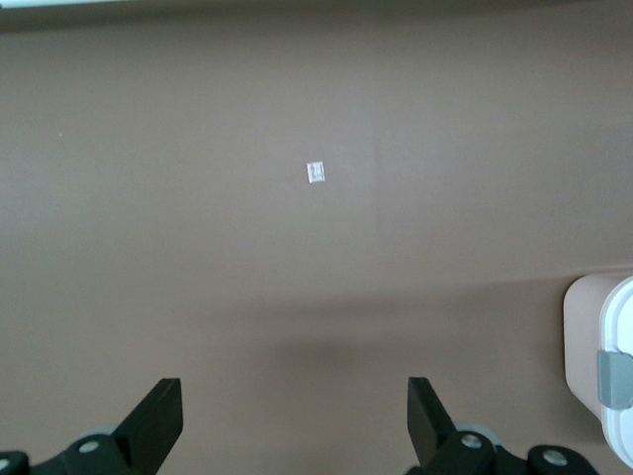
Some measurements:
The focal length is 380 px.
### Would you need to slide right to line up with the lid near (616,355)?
yes

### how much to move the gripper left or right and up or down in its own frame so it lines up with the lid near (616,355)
right 344 millimeters, down 89 millimeters

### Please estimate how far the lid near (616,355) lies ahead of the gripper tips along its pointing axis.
257 millimeters

